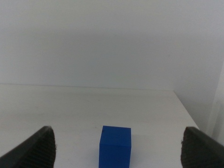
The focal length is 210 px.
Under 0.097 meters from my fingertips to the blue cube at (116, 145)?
no
